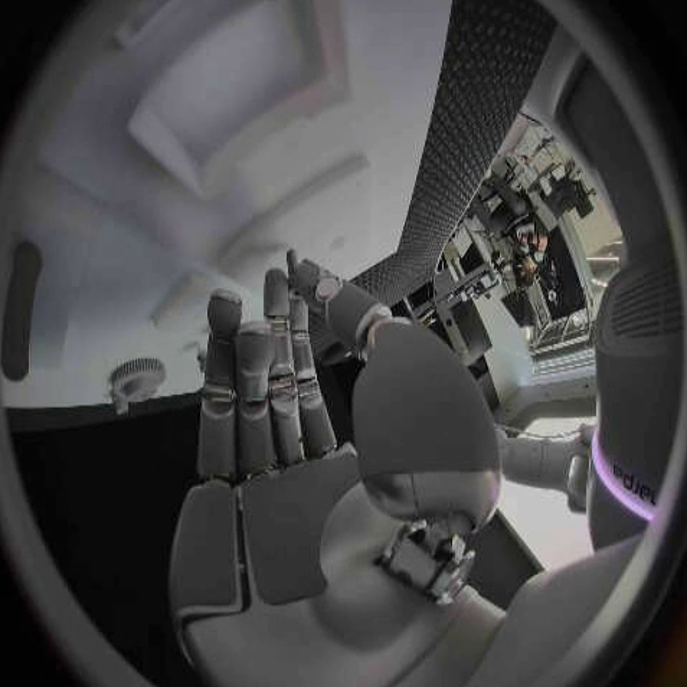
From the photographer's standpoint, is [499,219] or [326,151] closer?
[326,151]

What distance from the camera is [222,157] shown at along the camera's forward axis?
0.059m

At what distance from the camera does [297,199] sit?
10.3 centimetres

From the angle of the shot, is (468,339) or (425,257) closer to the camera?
(425,257)

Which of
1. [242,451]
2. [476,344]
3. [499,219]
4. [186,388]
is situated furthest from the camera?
[499,219]

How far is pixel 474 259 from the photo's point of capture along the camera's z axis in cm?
123.1

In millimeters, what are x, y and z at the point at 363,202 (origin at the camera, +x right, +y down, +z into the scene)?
(16, -88, 135)

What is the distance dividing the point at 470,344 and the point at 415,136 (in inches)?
52.74

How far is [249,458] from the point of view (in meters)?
0.080

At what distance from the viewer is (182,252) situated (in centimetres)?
8.4

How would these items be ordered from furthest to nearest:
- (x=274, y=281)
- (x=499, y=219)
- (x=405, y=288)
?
(x=499, y=219), (x=405, y=288), (x=274, y=281)

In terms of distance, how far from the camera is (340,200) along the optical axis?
0.122 meters

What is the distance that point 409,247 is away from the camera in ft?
0.923

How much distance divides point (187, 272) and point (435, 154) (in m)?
0.210

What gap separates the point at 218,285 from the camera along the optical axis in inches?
4.95

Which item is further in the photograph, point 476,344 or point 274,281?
point 476,344

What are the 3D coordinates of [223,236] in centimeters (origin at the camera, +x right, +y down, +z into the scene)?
(-7.1, -5.1, 9.6)

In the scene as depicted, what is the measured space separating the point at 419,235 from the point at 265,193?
0.243m

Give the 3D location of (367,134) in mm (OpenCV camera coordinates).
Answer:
(15, -98, 88)

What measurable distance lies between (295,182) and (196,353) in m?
0.192

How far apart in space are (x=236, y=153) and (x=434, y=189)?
19.8cm

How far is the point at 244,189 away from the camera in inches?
3.14

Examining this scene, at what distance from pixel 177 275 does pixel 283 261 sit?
80 mm
